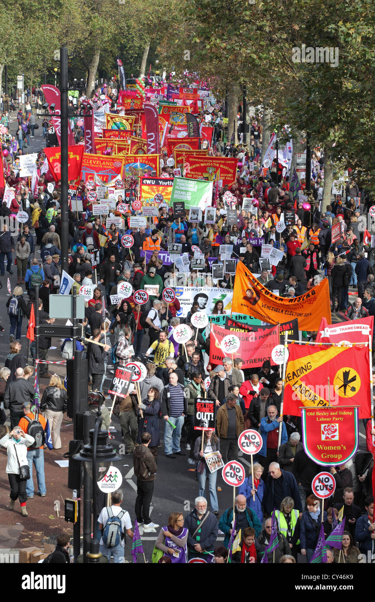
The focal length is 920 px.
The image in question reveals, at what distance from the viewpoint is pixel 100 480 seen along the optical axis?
11109mm

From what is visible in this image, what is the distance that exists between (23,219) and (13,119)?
4915 centimetres

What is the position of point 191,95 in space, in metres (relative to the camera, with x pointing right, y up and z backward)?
(0.28, 13.89, -62.38)

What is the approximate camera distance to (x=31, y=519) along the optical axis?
40.2 feet

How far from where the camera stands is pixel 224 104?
69125 millimetres

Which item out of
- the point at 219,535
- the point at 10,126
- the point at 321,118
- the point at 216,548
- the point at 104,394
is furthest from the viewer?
the point at 10,126

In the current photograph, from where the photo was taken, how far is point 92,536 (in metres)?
11.0

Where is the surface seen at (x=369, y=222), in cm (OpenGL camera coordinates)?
(530, 229, -2692)

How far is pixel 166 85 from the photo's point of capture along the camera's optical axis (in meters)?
68.6

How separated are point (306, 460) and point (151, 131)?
24535mm

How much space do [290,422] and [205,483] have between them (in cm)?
183

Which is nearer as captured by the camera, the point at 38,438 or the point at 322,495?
the point at 322,495

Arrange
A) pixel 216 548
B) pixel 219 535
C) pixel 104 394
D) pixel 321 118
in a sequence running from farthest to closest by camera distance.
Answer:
1. pixel 321 118
2. pixel 104 394
3. pixel 219 535
4. pixel 216 548

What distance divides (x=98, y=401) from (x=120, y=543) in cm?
443

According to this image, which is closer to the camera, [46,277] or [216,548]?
[216,548]

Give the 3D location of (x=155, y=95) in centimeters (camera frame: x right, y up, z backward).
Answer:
(-214, 1360, -6119)

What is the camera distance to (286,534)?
10.6m

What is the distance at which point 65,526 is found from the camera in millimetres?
12078

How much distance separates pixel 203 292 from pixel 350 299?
24.7 ft

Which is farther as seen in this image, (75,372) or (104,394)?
(104,394)

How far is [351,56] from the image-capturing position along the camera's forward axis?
2011 centimetres

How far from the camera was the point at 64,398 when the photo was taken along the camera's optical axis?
14.5 metres

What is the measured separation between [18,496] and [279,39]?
60.7 feet
